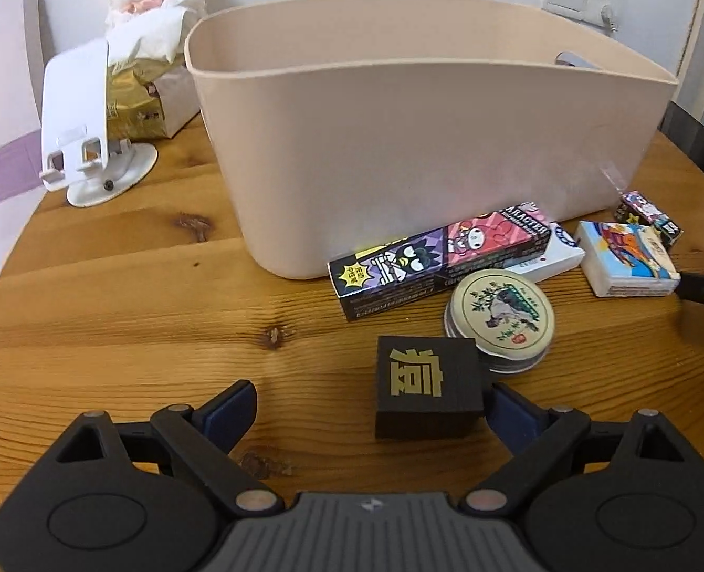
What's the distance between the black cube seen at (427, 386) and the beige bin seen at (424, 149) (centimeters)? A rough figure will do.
I'd say 9 cm.
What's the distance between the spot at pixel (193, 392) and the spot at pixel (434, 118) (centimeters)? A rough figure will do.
I'd say 16 cm.
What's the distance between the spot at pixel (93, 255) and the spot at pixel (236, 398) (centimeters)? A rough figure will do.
I'd say 18 cm.
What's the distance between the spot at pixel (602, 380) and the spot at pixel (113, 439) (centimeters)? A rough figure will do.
I'd say 20 cm.
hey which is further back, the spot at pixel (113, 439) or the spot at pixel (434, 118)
That would be the spot at pixel (434, 118).
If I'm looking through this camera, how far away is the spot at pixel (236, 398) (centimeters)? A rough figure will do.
13 cm, roughly.
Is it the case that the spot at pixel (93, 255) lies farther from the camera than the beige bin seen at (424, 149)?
yes
